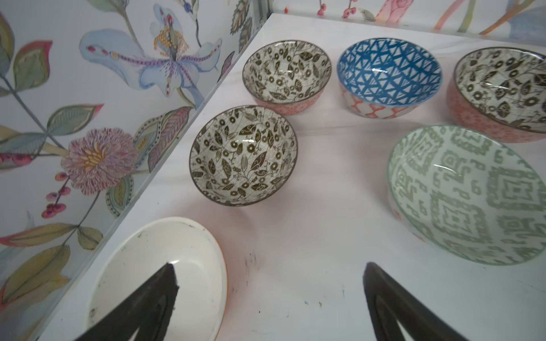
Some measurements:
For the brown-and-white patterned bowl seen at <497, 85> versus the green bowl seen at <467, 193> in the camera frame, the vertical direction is up.
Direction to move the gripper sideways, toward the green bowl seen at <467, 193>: right.
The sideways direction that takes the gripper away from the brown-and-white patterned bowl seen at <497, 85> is left.
